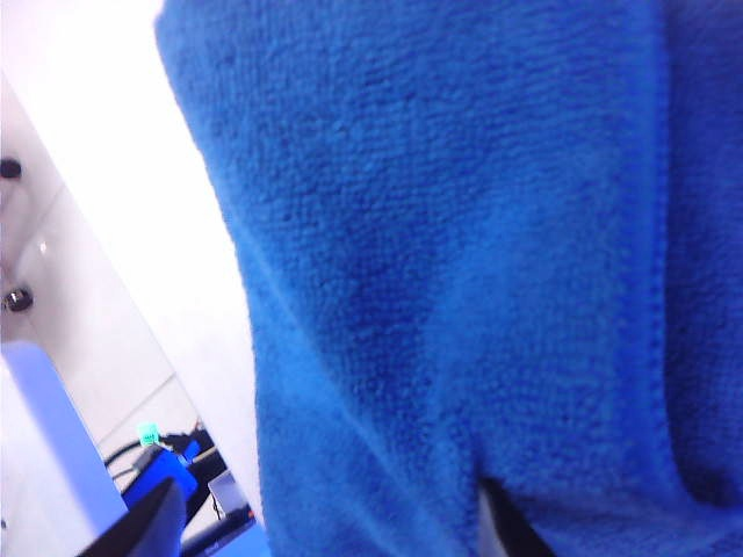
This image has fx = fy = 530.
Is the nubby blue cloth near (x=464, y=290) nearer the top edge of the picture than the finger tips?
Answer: Yes.
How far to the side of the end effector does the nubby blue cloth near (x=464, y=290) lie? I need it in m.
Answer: Roughly 0.028m to the right.
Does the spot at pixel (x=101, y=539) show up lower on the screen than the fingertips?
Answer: Yes.
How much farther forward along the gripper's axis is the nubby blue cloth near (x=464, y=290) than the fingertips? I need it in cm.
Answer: 3.8cm along the approach axis.
